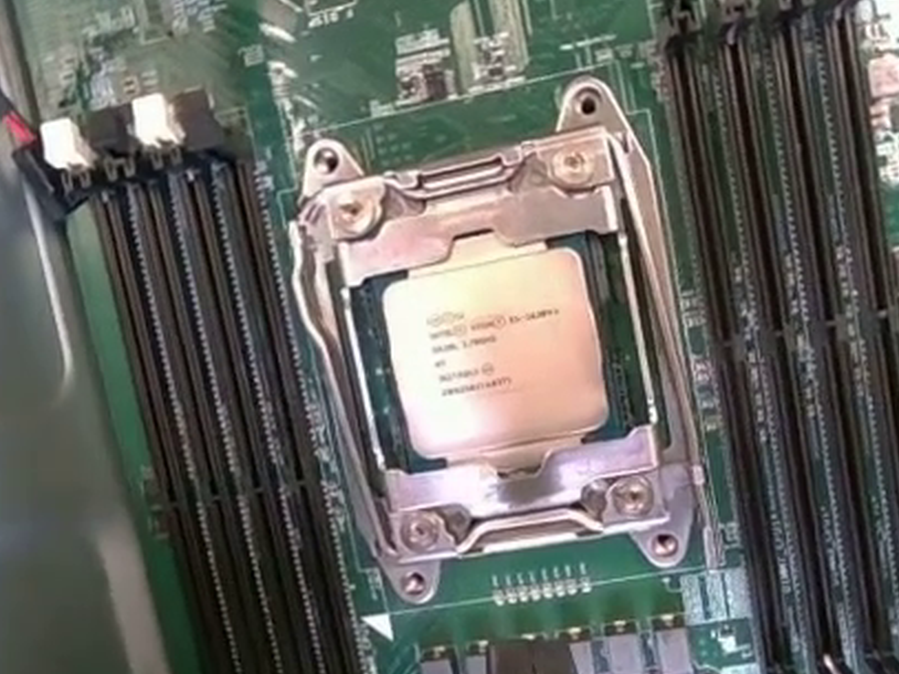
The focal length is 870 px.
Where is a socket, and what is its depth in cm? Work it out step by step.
Location: (493, 385)
Opposite edges: (331, 391), (677, 311)
Size in the image = √((677 − 331)² + (391 − 311)²) = 355 px
Actual size ≈ 7.5 cm
Depth = focal length × actual size ÷ size in the image = 870 × 7.5 ÷ 355 = 18.4 cm
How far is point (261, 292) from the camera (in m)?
0.19
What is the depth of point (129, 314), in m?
0.19
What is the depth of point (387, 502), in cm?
19.0
